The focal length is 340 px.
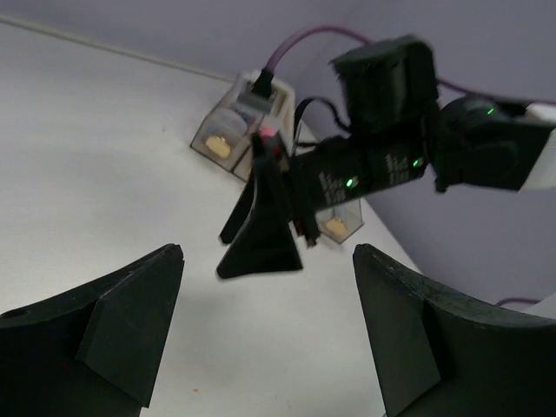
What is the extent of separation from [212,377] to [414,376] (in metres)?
0.291

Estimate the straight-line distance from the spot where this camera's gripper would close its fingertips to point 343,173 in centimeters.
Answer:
14.8

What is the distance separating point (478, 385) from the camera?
0.060 m

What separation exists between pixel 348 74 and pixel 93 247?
0.290 meters

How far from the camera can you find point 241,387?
13.38 inches

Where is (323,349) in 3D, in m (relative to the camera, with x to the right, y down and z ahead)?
(0.056, 0.176, 0.437)

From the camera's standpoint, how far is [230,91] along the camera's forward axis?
636mm

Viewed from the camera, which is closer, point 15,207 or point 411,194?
point 15,207

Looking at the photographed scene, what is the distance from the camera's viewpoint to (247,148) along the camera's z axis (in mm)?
538

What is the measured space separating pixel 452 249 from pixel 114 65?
0.767 metres

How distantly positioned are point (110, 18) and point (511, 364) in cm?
72.1

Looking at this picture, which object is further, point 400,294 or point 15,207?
point 15,207

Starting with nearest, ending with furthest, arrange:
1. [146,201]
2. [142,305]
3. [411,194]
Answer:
1. [142,305]
2. [146,201]
3. [411,194]

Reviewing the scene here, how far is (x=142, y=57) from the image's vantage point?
0.636 m

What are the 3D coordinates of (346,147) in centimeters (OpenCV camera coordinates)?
(5.3, -5.4, 27.6)

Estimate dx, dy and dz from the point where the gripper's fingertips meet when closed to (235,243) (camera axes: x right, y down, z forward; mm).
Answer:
(-32, 9, 135)

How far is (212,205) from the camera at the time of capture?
487mm

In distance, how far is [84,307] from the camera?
3.12 inches

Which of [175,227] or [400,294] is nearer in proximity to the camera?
[400,294]

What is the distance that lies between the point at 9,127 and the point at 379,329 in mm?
442

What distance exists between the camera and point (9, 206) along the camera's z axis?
0.318 meters

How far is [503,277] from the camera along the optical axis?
702 mm

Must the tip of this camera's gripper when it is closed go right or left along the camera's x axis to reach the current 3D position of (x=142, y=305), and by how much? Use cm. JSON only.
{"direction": "left", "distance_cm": 3.8}

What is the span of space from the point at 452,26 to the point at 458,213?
400mm

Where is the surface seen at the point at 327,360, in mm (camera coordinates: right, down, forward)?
(59, 187, 429)

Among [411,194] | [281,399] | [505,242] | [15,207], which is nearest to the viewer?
[15,207]

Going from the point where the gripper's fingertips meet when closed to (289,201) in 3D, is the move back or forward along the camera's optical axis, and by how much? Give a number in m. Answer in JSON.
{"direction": "forward", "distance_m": 0.117}
